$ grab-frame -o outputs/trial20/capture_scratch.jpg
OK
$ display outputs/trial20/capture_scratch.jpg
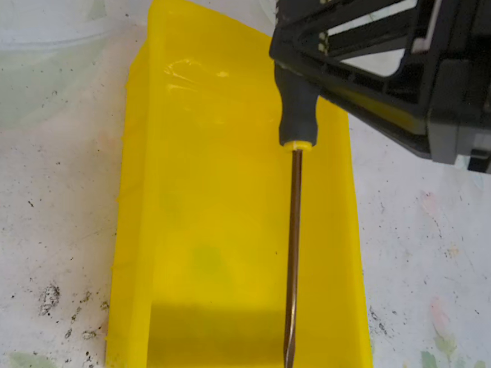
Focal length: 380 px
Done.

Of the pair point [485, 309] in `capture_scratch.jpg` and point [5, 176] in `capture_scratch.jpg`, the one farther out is point [485, 309] in `capture_scratch.jpg`.
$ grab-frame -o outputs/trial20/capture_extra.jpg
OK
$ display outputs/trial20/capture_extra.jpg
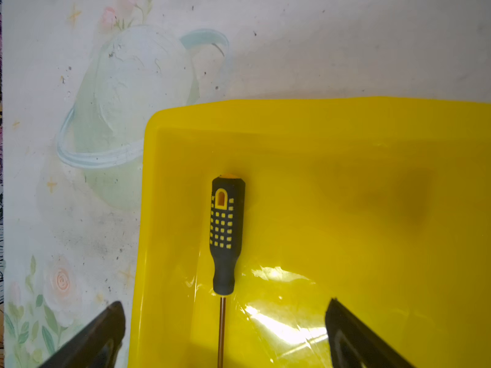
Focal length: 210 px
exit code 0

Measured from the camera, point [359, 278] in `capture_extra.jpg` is 157 mm away.
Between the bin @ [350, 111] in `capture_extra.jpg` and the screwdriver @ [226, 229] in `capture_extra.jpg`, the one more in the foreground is the bin.
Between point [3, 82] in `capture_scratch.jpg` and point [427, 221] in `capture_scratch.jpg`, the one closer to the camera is point [3, 82] in `capture_scratch.jpg`.
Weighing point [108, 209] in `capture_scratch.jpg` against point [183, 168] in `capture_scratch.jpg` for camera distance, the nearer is point [108, 209] in `capture_scratch.jpg`.
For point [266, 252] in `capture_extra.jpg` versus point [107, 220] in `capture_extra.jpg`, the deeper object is point [107, 220] in `capture_extra.jpg`.
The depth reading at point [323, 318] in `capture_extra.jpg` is 167 mm.
